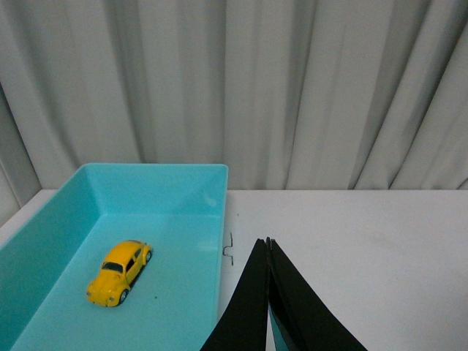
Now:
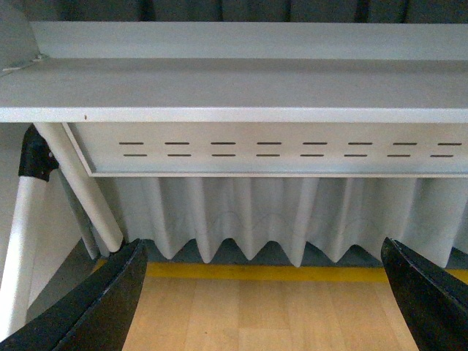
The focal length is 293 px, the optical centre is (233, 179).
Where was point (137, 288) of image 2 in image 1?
on the gripper
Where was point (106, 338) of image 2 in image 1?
on the gripper
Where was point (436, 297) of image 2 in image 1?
on the gripper
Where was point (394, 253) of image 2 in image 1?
on the gripper
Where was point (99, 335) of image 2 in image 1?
on the gripper
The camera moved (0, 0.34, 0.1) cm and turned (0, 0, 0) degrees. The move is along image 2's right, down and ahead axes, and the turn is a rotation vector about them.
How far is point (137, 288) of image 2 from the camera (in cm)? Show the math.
Same point in image 1: it moves with the camera, so can't triangulate
Depth ≈ 9.2 cm
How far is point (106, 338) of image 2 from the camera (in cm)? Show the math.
Same point in image 1: it moves with the camera, so can't triangulate
Depth ≈ 7.5 cm
